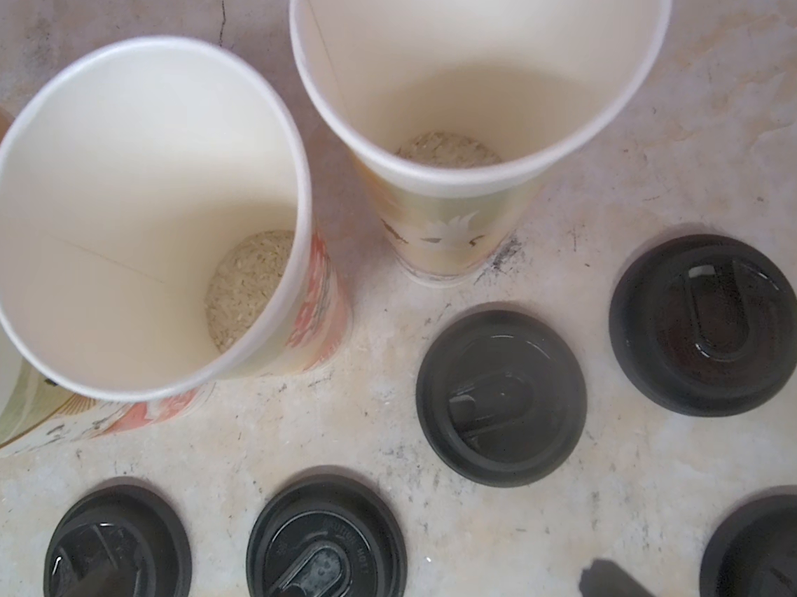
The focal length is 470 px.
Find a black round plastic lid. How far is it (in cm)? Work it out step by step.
Position in the image: (327, 543)
Edge pixels: (246, 566), (405, 566)
Size in pixels = 405 − 246 = 159 px
True size ≈ 8.6 cm
Distance = focal length × true size / size in pixels = 470 × 8.6 / 159 = 25.4 cm
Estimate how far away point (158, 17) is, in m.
0.329
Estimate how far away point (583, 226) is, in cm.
27.1
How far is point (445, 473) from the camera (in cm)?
26.6
